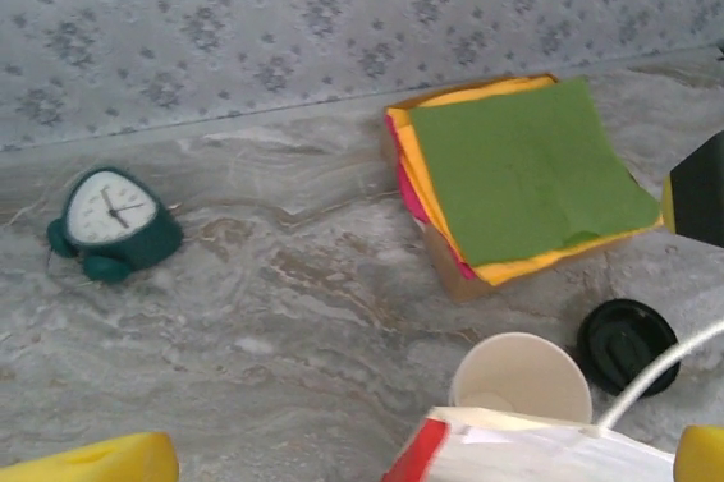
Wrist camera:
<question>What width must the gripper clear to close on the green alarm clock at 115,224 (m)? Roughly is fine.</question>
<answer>about 0.09 metres</answer>
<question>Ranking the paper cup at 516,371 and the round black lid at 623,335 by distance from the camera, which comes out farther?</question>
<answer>the round black lid</answer>
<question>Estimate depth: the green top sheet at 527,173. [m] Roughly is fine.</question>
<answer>about 0.49 metres</answer>
